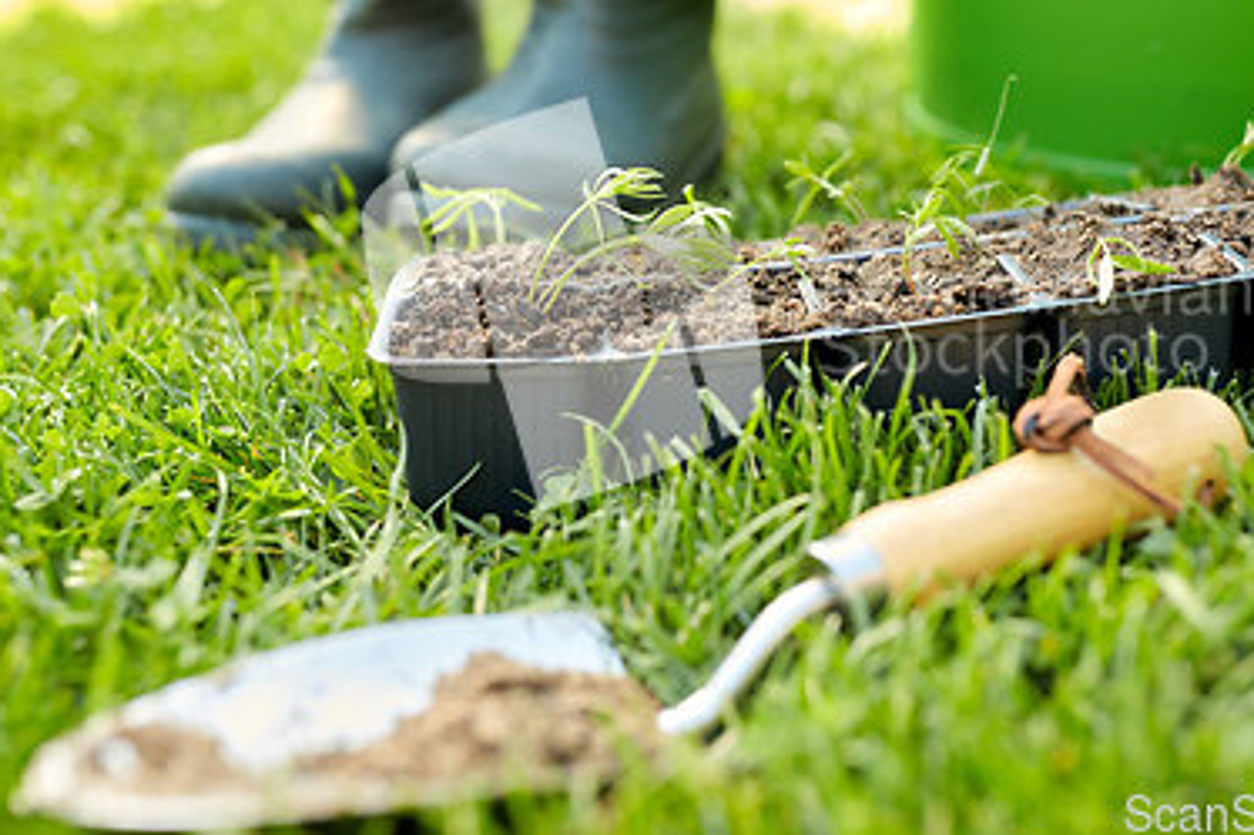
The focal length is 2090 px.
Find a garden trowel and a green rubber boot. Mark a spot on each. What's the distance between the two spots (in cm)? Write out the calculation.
Garden trowel: pixel (427, 652), depth ~ 54.6 cm
Green rubber boot: pixel (380, 15), depth ~ 92.7 cm
Difference in the image plane ~ 22.9 cm
Depth difference = 92.7 - 54.6 = 38.1 cm
Distance = sqrt(difference in the image plane**2 + depth difference**2) = sqrt(22.9**2 + 38.1**2) = 44.5 cm
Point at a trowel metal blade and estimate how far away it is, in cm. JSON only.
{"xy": [290, 722], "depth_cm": 52.2}
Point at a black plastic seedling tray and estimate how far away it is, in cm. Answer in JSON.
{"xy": [943, 357], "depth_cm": 62.6}
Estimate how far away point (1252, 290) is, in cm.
63.9
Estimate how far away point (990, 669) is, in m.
0.534
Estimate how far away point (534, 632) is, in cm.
55.6
